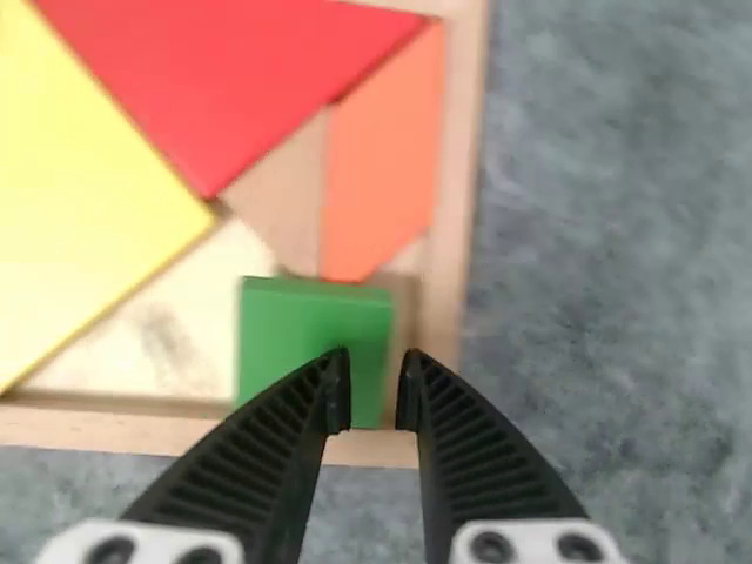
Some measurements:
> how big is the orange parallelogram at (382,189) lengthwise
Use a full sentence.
The span of the orange parallelogram at (382,189) along its longest direction is 54 mm.
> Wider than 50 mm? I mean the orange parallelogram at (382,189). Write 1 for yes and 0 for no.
0
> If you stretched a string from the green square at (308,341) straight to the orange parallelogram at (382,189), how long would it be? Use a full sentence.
The actual distance between the green square at (308,341) and the orange parallelogram at (382,189) is close to 43 mm.
